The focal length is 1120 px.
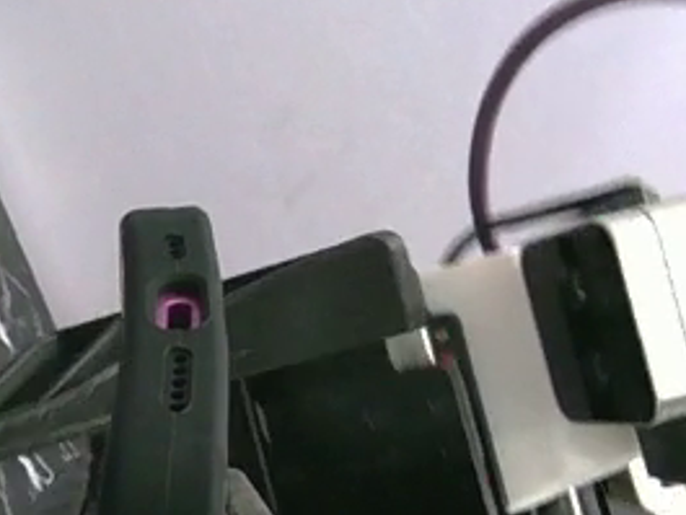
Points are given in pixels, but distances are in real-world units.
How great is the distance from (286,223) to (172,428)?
0.678 metres

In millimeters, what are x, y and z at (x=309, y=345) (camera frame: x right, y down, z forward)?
(-8, 19, 242)

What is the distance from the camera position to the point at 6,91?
767 mm

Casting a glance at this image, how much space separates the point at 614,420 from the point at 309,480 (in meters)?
0.068

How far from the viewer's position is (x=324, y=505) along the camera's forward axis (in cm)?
25.6

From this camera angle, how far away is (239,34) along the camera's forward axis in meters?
0.754

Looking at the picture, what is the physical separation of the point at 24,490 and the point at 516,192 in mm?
372

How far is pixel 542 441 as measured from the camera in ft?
0.843

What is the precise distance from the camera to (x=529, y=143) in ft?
2.490

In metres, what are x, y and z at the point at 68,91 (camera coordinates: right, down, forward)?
(-0.191, -0.115, 0.768)

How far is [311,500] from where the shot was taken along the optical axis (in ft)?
0.843

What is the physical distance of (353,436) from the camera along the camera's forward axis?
0.254 metres

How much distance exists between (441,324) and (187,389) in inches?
5.92

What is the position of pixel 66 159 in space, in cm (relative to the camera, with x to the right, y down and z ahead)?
(-19.6, -6.9, 77.9)

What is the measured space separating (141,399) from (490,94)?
66.0cm

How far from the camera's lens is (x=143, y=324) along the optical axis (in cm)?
11.6

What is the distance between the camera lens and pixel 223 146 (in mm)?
772
